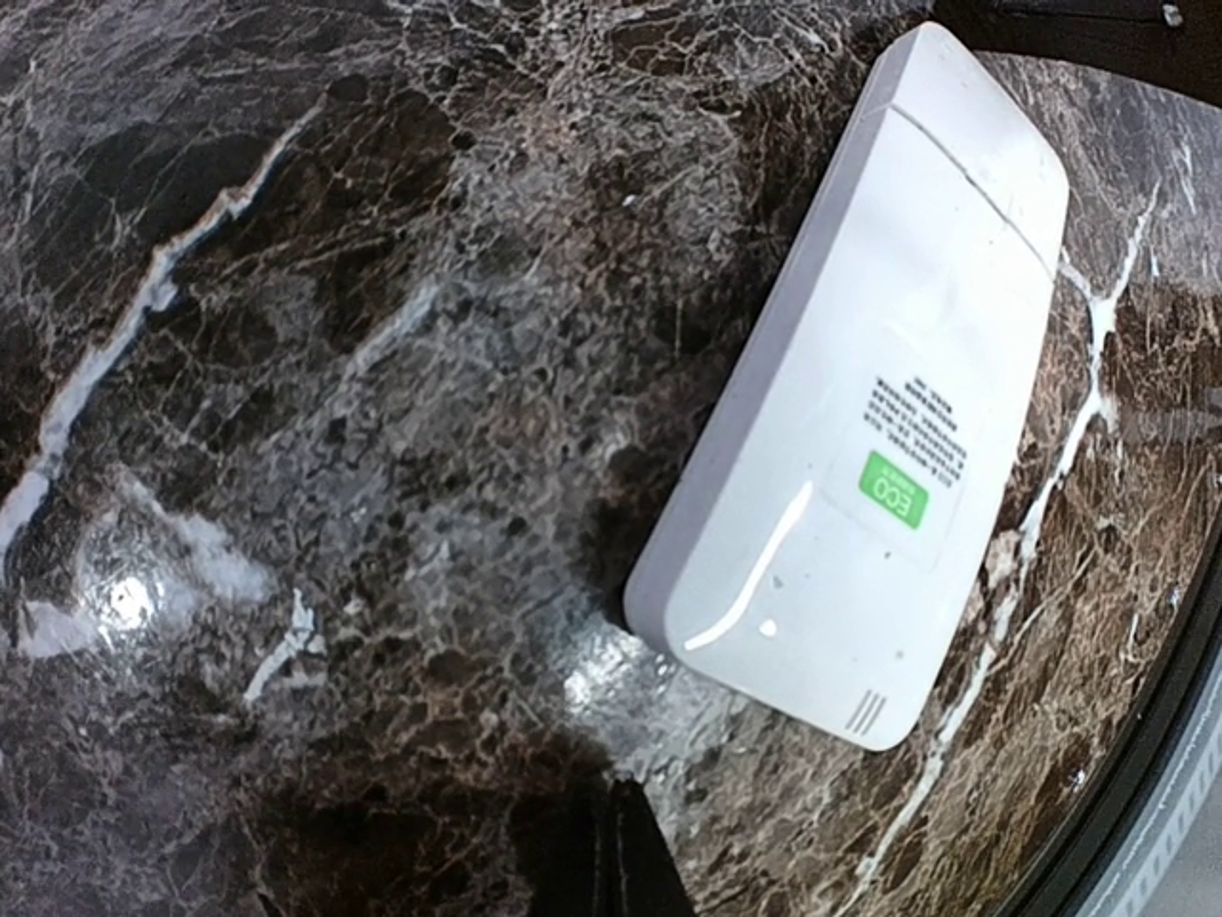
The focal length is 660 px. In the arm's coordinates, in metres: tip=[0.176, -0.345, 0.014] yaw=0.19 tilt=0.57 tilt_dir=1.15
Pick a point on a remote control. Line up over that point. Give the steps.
Remote control: at (860, 383)
Where the gripper would land: (603, 798)
Error right in the image: about 0.035 m
Error up in the image: about 0.066 m
Image right, in the arm's axes = (cos(yaw), sin(yaw)) = (cos(0.19), sin(0.19)) = (0.982, 0.189)
Image up, in the arm's axes = (-sin(yaw), cos(yaw)) = (-0.189, 0.982)
Move = error right * image right + error up * image up = 0.035 * (0.982, 0.189) + 0.066 * (-0.189, 0.982) = (0.022, 0.071) m
Goal = tip + move = (0.176, -0.345) + (0.022, 0.071) = (0.198, -0.274) m
Length of the move = sqrt(0.022^2 + 0.071^2) = 0.074 m
Lined up already (within 0.02 m)? 0.074 >= 0.02, so no
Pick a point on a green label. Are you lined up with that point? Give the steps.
Green label: at (896, 490)
Where the gripper would land: (603, 798)
Error right in the image: about 0.041 m
Error up in the image: about 0.049 m
Image right, in the arm's axes = (cos(yaw), sin(yaw)) = (cos(0.19), sin(0.19)) = (0.982, 0.189)
Image up, in the arm's axes = (-sin(yaw), cos(yaw)) = (-0.189, 0.982)
Move = error right * image right + error up * image up = 0.041 * (0.982, 0.189) + 0.049 * (-0.189, 0.982) = (0.031, 0.056) m
Goal = tip + move = (0.176, -0.345) + (0.031, 0.056) = (0.207, -0.289) m
Length of the move = sqrt(0.031^2 + 0.056^2) = 0.064 m
Lined up (within 0.02 m)? 0.064 >= 0.02, so no
